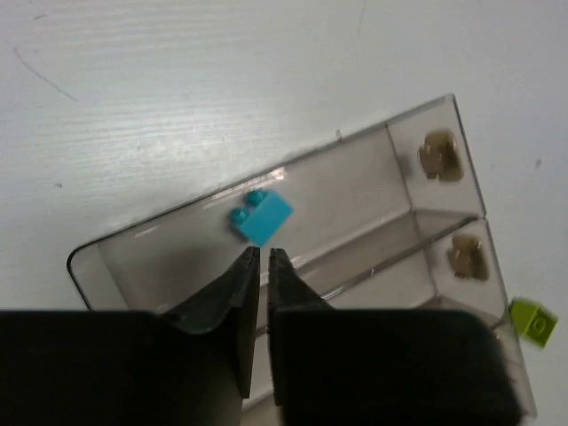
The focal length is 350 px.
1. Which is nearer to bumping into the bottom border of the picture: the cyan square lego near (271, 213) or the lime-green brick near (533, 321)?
the lime-green brick
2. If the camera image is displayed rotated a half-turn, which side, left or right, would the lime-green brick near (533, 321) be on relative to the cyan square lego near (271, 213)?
left
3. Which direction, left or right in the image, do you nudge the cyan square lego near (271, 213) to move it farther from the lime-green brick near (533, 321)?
left
